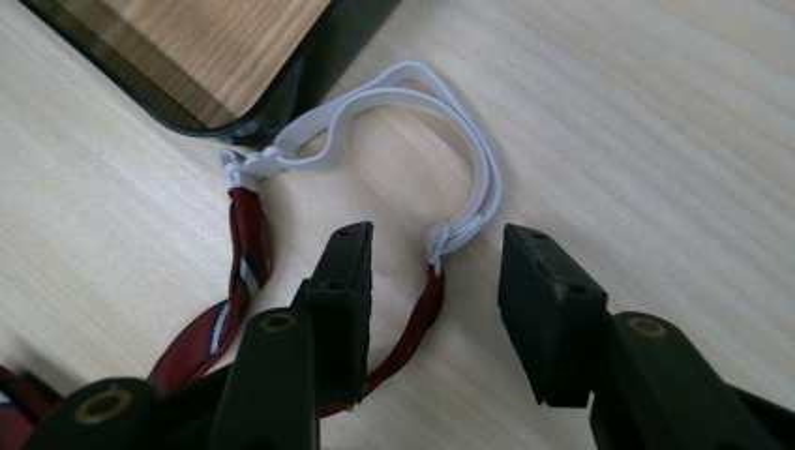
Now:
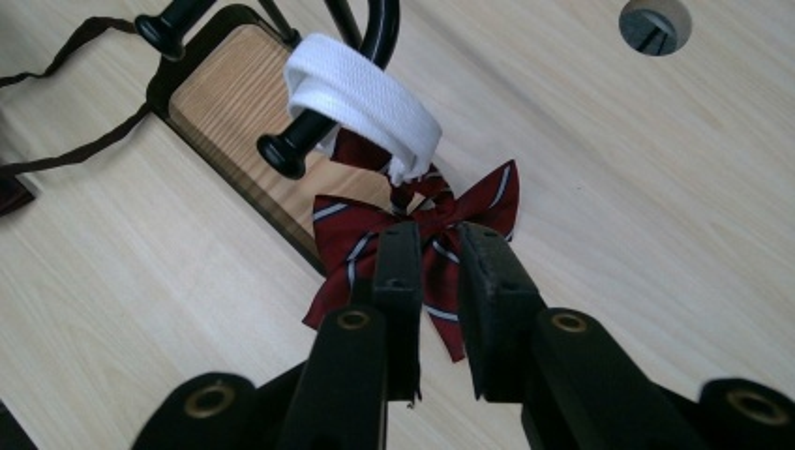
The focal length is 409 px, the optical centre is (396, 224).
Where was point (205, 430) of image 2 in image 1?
on the gripper
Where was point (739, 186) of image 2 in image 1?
out of view
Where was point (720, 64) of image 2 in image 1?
out of view
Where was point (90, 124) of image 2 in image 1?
out of view
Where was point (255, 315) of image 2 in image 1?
[76, 240]
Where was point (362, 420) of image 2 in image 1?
on the gripper
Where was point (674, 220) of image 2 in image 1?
out of view
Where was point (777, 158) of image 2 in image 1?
out of view
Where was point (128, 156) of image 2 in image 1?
out of view
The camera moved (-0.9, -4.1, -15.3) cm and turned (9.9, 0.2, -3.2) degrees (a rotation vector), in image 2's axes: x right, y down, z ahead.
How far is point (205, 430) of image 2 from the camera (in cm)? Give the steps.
In image 1: it moves with the camera, so can't triangulate
Depth by eye ≈ 5.0 cm
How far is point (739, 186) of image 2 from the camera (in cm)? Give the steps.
In image 1: out of view, so can't triangulate
Depth by eye ≈ 27.3 cm
